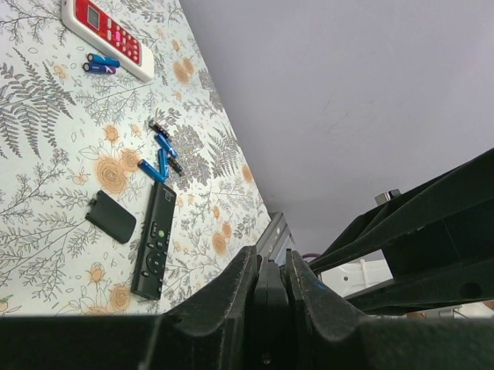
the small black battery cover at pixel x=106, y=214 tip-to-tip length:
5.7 cm.
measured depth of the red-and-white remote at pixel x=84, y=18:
40.1 cm.
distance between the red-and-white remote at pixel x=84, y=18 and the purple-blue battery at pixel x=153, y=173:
19.6 cm.
